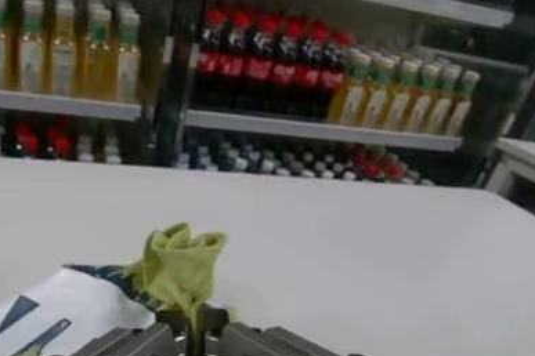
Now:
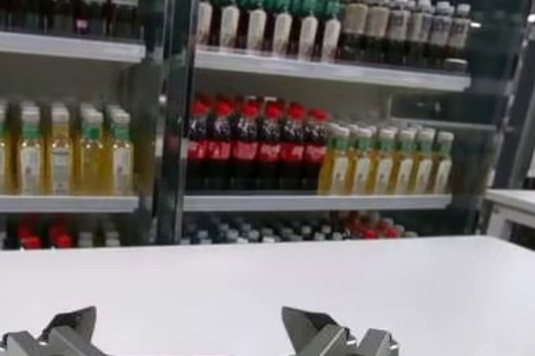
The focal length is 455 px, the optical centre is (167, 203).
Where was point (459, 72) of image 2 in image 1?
[503, 6]
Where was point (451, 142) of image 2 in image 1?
[475, 83]
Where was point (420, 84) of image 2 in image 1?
[457, 15]
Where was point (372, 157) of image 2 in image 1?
[389, 90]
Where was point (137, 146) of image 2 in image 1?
[144, 52]
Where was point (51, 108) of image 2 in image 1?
[56, 0]
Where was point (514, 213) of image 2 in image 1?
[521, 165]
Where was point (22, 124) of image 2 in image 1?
[24, 15]
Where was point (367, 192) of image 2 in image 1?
[376, 126]
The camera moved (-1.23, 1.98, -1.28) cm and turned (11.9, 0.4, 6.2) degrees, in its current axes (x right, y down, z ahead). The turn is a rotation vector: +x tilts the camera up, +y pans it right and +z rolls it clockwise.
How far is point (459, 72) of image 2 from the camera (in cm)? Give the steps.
Match in image 1: (503, 6)
Lens distortion: small
With the camera's turn undone = (503, 6) rotated by (-11.9, -0.4, -6.2) degrees = (458, 79)
Shift in y = 79 - 72 = 7 px, too small to triangulate
Estimated depth: about 133.8 cm
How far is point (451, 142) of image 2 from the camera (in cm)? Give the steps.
Match in image 1: (475, 83)
Lens distortion: small
With the camera's turn undone = (475, 83) rotated by (-11.9, -0.4, -6.2) degrees = (449, 150)
Shift in y = 150 - 142 = 8 px, too small to triangulate
Estimated depth: about 136.5 cm
